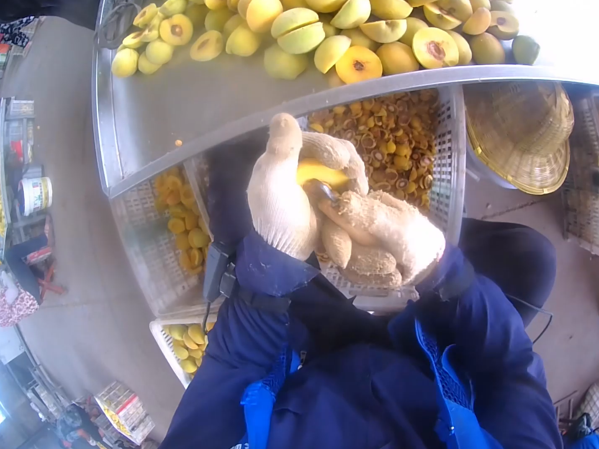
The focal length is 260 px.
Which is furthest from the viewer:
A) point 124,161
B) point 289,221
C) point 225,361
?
point 124,161

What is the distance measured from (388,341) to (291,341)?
0.552 feet

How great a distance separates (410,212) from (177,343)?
2.613 ft

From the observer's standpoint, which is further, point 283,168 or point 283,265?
point 283,265

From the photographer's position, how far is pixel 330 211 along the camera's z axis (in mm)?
238

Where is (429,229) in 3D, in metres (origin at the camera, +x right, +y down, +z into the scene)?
(0.136, 0.004, 0.246)

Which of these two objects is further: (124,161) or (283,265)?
(124,161)

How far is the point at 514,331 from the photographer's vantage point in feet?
0.69

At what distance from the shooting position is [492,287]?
246 mm

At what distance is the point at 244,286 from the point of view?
0.26m

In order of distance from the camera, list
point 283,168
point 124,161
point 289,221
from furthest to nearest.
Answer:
point 124,161 → point 289,221 → point 283,168

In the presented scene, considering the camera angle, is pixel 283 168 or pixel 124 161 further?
pixel 124 161

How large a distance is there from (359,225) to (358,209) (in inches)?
0.60

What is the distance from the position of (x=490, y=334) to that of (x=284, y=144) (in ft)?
1.01

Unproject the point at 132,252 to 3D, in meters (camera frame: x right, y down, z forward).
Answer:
(-0.521, 0.085, 0.679)

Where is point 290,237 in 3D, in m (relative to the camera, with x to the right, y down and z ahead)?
(-0.008, 0.012, 0.236)

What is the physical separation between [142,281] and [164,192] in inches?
12.53

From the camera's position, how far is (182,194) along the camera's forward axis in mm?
794

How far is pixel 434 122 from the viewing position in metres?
0.54

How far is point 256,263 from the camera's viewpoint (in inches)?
9.78

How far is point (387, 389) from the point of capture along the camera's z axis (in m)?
0.22

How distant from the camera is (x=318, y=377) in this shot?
280 mm

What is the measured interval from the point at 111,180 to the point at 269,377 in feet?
1.58
